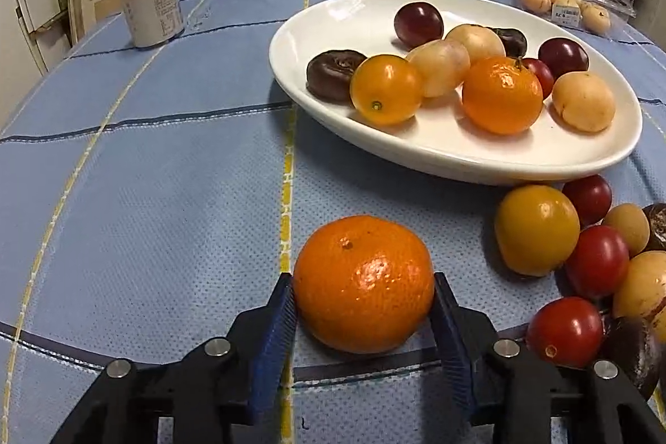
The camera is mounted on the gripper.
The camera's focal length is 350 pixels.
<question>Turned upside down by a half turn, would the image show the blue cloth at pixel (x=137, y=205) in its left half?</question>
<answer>No</answer>
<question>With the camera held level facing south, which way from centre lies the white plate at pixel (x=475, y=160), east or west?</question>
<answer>West</answer>
